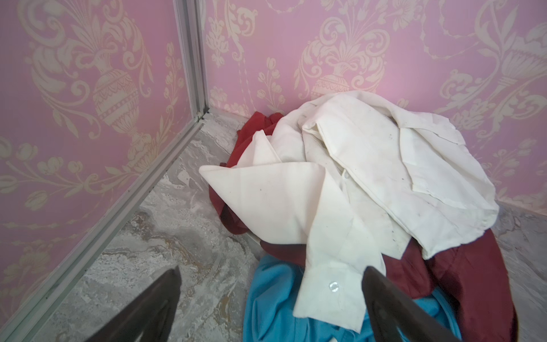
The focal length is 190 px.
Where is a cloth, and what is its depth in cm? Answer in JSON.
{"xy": [373, 168], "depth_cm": 27.4}
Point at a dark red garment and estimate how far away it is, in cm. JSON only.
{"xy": [468, 270], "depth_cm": 22.6}
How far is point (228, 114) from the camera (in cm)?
53.0
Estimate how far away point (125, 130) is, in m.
0.345
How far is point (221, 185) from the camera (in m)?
0.259
